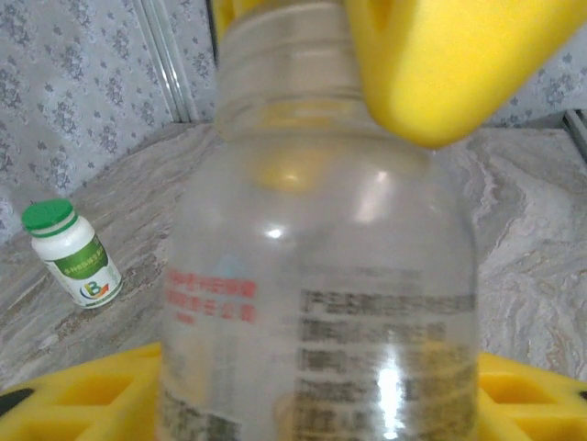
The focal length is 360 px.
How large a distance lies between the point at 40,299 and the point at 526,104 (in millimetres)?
744

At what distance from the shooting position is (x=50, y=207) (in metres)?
0.319

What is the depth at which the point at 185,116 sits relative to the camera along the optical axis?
79.7 cm

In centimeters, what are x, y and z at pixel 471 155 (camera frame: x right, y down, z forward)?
(24.5, -9.2, 50.3)

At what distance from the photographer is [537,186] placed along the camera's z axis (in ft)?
1.412

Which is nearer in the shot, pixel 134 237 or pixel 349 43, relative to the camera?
pixel 349 43

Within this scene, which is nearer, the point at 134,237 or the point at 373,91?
the point at 373,91

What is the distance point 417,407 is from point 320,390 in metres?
0.013

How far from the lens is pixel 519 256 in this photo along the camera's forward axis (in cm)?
34.6

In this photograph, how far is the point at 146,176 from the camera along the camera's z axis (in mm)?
578

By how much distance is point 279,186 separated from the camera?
5.2 cm

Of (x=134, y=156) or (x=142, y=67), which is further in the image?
(x=142, y=67)

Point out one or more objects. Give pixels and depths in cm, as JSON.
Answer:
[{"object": "table", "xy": [541, 230], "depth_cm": 37.1}, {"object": "green-capped bottle", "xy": [69, 253], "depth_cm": 32.0}]

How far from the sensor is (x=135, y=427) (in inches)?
2.32

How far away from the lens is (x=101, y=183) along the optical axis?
0.580m

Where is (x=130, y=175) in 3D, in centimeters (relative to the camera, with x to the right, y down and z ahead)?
(-27.4, -7.5, 58.8)

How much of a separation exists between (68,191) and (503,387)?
648mm

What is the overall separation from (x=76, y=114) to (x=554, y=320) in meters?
0.680
